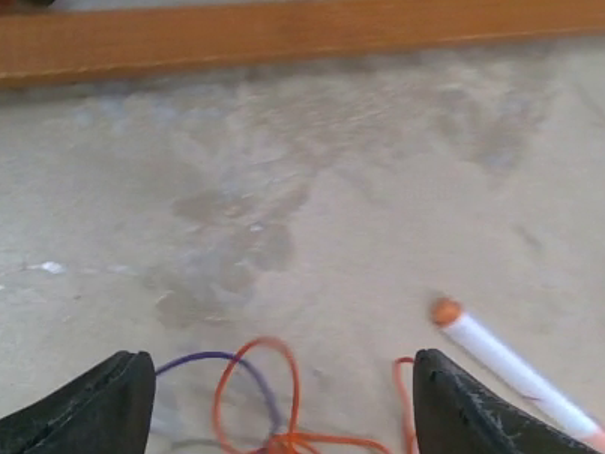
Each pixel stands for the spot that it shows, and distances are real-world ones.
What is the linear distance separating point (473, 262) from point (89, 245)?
156mm

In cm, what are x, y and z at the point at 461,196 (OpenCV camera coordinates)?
(6.9, -1.3, 27.8)

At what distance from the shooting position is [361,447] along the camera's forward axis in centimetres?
24.5

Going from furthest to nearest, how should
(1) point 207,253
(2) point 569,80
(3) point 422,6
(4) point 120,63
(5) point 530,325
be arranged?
(2) point 569,80, (5) point 530,325, (3) point 422,6, (1) point 207,253, (4) point 120,63

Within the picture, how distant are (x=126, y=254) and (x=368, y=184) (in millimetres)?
99

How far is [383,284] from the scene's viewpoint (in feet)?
0.848

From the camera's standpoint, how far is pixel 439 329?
10.41 inches

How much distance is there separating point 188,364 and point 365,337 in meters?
0.070

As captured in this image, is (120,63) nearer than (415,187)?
Yes

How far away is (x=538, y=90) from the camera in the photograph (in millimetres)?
303

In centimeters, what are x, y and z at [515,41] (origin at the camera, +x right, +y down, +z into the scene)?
(9.1, -7.8, 27.5)

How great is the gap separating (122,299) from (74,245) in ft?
0.079

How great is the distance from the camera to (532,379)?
0.873 feet

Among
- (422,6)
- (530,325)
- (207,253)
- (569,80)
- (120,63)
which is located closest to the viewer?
(120,63)

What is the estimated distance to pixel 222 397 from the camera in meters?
0.229

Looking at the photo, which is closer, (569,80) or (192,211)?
(192,211)

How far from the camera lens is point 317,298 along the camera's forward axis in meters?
0.247

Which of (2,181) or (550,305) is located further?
(550,305)

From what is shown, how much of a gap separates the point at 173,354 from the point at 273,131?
3.60 inches

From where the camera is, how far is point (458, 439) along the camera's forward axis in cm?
10.3

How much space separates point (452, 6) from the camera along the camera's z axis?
26.0cm

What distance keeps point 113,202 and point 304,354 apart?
0.088m

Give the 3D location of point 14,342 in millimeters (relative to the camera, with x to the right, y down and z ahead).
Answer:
(-93, 37, 207)
